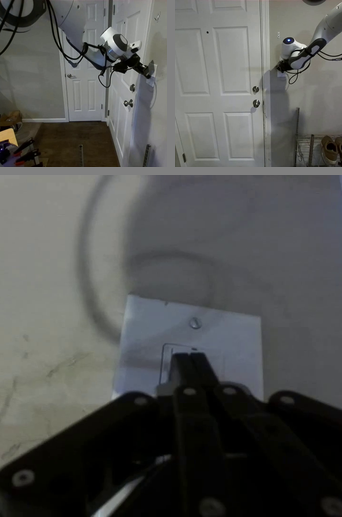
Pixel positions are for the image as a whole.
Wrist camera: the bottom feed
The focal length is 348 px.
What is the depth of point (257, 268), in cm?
22.1
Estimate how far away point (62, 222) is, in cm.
21.4
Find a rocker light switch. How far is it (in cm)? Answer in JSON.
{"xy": [190, 338], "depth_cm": 19.5}
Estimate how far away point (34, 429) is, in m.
0.17
